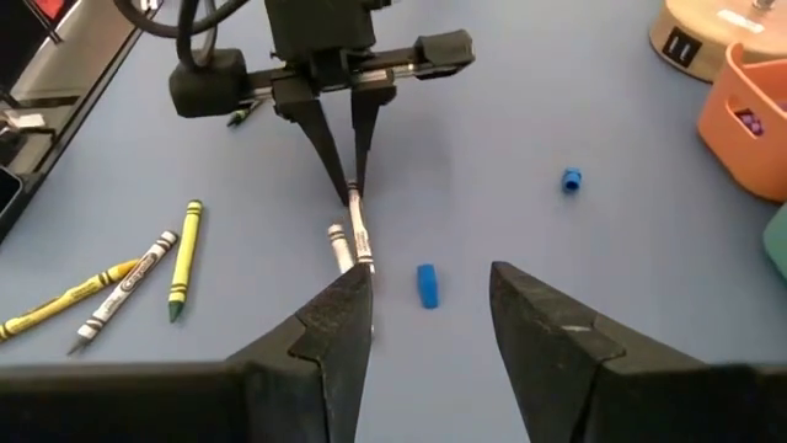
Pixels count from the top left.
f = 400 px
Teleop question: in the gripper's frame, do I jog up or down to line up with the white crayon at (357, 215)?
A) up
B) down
B

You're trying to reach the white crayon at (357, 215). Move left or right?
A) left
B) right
A

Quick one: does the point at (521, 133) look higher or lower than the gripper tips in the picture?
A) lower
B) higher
B

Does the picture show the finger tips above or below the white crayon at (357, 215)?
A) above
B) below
B

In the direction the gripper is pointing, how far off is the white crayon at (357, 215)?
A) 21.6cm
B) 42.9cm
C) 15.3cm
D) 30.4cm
C

